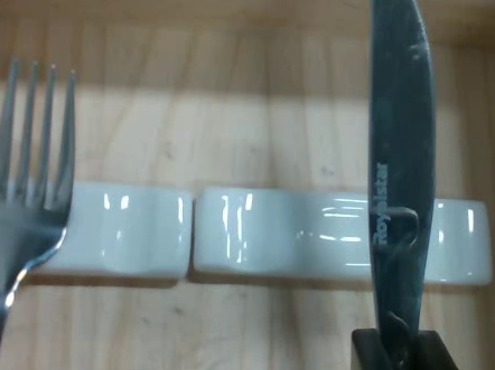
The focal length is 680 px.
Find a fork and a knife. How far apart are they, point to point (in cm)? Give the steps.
Fork: pixel (20, 225), depth ≈ 23.4 cm
Knife: pixel (400, 146), depth ≈ 16.9 cm
Offset across the image ≈ 12.1 cm
Depth offset = 23.4 - 16.9 = 6.5 cm
Total distance = sqrt(offset across the image^2 + depth offset^2) = sqrt(12.1^2 + 6.5^2) = 13.7 cm
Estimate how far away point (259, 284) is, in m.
0.258
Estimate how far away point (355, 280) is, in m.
0.258
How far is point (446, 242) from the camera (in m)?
0.264
